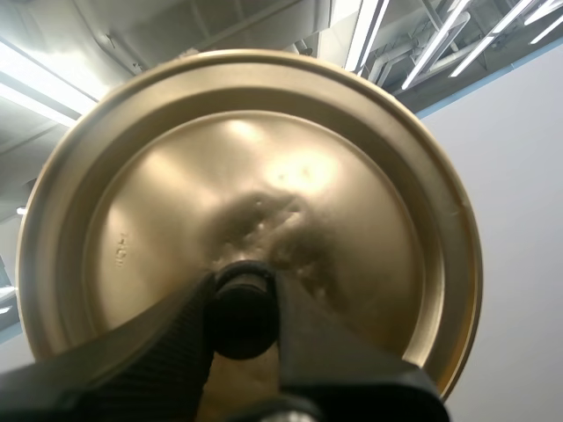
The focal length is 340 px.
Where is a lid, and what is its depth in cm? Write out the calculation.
Pixel: (225, 157)
Endpoints: (33, 193), (477, 233)
Size in the image = √((477 - 33)² + (233 - 193)²) = 446 px
Actual size ≈ 16.5 cm
Depth = focal length · actual size / size in the image = 340 · 16.5 / 446 = 12.6 cm
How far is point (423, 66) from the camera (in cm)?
345.6
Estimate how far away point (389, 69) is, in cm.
362.9
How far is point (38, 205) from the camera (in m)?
0.12
